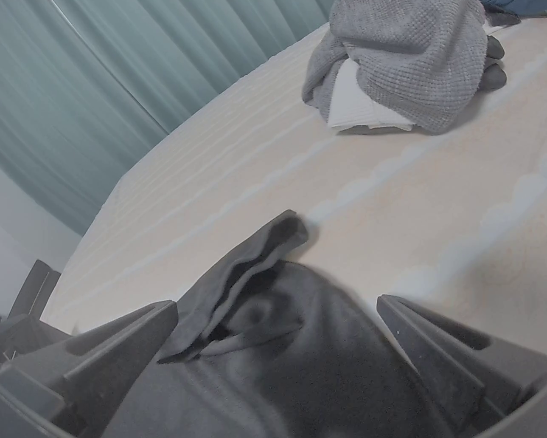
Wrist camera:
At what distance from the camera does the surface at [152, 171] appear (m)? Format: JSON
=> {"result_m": 0.614}
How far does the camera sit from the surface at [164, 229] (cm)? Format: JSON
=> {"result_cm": 28.9}
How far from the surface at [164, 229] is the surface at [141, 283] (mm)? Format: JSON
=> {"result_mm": 81}
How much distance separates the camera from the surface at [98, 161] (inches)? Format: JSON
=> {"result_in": 52.3}
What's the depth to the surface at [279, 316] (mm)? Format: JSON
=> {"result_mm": 112}
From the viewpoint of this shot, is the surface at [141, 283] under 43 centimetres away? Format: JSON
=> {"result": true}
